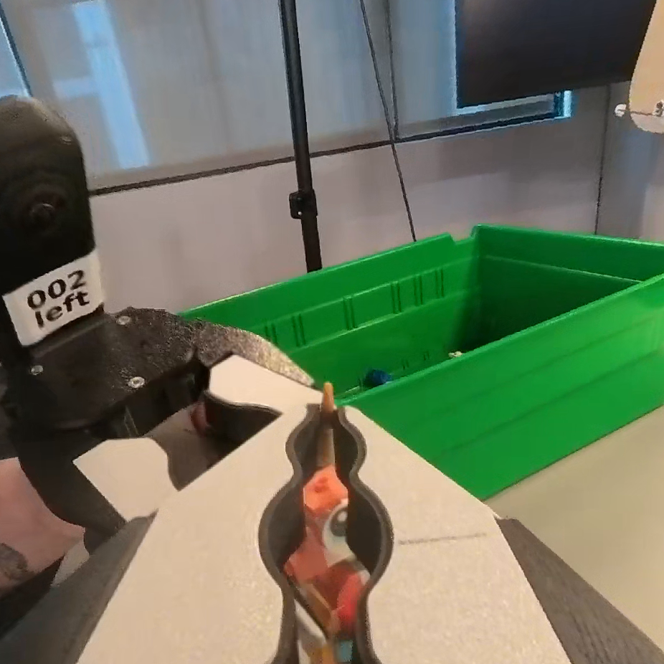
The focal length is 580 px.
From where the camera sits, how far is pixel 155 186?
2787 mm

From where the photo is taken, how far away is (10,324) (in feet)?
0.692

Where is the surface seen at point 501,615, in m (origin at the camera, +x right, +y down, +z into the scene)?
(0.023, 0.038, 0.072)

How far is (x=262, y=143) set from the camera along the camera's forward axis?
9.270 ft

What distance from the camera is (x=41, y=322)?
0.220m

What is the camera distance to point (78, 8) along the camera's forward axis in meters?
2.651

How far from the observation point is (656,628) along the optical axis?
0.226 m

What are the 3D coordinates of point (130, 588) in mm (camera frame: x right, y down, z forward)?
(-29, 37, 76)

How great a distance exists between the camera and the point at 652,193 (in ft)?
8.358

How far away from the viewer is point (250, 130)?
110.63 inches

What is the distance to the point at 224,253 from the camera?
9.447 feet
